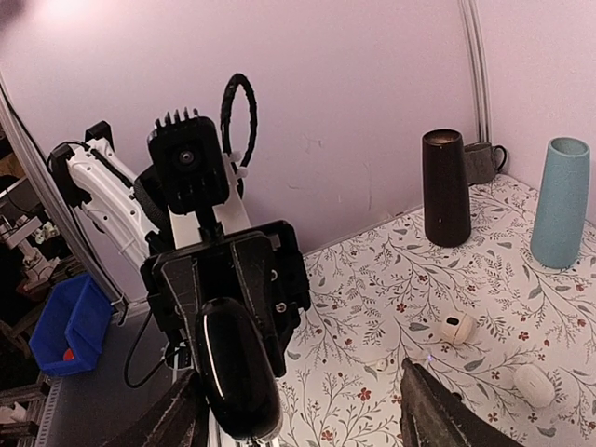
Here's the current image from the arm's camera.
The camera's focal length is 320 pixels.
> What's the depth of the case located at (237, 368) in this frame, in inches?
Maybe 3.5 inches.
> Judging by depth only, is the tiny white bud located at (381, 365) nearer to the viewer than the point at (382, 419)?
No
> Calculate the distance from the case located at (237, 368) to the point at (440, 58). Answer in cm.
Approximately 76.3 centimeters.
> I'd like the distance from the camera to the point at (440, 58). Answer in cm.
It's roughly 62.2 centimeters from the lens.
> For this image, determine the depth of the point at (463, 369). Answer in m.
It's 0.366 meters away.
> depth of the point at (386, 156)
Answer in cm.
It's about 71.0 centimeters away.
